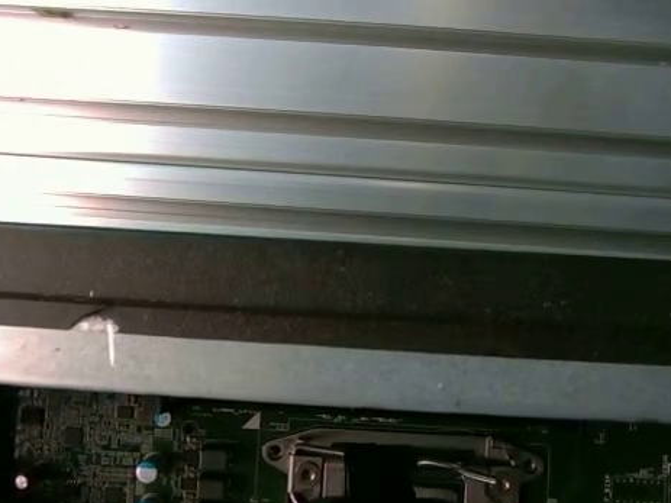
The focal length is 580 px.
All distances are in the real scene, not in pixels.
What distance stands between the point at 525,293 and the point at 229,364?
0.034m

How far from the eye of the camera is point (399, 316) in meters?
0.065

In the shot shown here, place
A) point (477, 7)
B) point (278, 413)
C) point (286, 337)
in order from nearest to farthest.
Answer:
point (286, 337)
point (278, 413)
point (477, 7)

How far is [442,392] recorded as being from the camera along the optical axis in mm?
65

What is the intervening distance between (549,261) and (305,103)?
0.633ft

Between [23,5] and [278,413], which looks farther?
[23,5]

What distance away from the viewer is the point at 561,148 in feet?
0.798

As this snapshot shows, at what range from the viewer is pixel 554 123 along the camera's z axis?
0.241m

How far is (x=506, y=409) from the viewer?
0.215ft

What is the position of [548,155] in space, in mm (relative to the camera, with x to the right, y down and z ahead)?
(91, -41, 243)

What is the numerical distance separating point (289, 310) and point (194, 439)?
16.7cm

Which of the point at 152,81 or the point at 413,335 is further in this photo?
the point at 152,81

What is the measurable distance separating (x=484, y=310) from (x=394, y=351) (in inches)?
0.43

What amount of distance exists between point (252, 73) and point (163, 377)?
0.199 metres

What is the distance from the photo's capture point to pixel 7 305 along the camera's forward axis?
0.065 metres

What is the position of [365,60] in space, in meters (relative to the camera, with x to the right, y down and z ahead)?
(0.013, -0.082, 0.241)

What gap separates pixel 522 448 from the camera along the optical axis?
0.213m

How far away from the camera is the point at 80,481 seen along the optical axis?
0.698ft

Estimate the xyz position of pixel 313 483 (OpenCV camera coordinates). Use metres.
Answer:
(-0.008, 0.083, 0.207)

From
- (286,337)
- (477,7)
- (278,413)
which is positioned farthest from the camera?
(477,7)

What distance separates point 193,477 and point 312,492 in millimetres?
44

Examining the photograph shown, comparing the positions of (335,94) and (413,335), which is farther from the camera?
(335,94)

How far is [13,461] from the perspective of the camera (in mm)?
212
